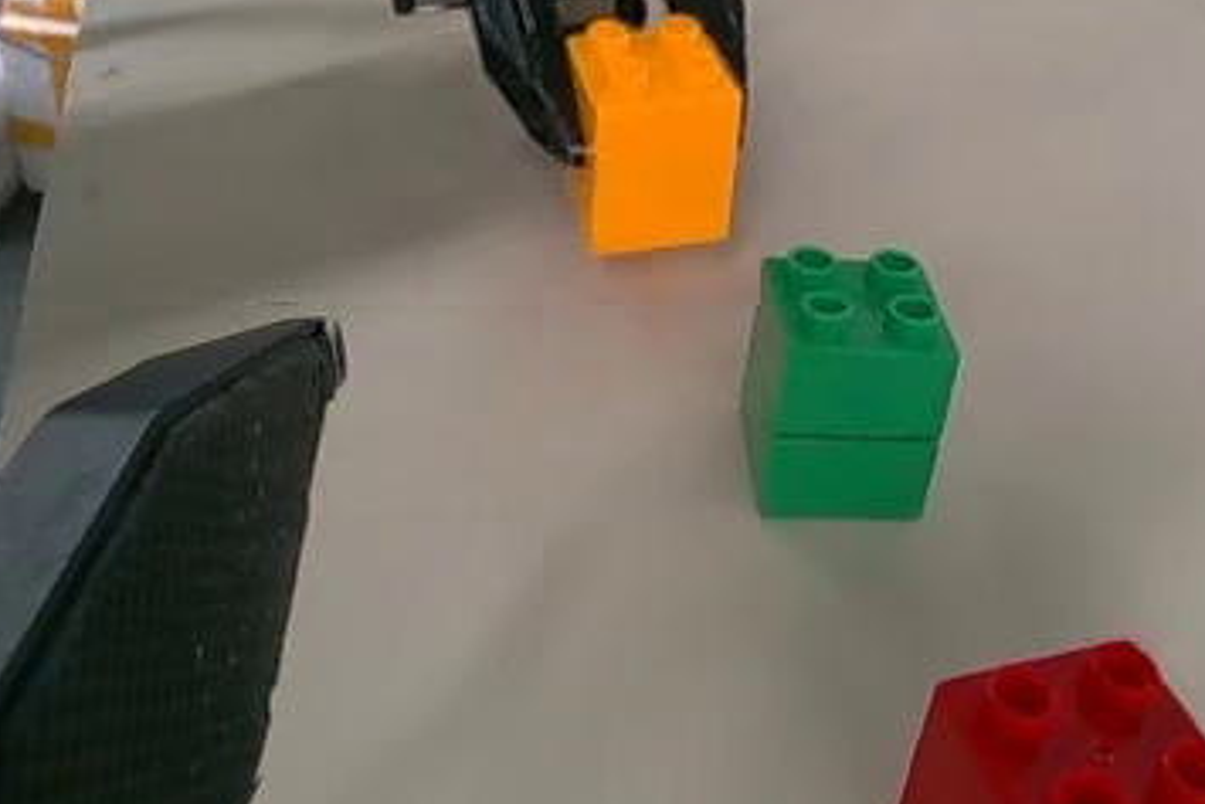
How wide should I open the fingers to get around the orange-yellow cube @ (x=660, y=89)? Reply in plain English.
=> The width across the orange-yellow cube @ (x=660, y=89) works out to 3.5cm.
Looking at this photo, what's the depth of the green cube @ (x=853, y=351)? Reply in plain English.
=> The distance between the lens and the green cube @ (x=853, y=351) is 22.8cm.
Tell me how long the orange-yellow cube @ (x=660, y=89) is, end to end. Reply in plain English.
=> End to end, the orange-yellow cube @ (x=660, y=89) spans about 5.1cm.
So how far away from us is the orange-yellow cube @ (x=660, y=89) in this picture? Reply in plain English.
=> Relative to the camera, the orange-yellow cube @ (x=660, y=89) sits at a depth of 29.7cm.
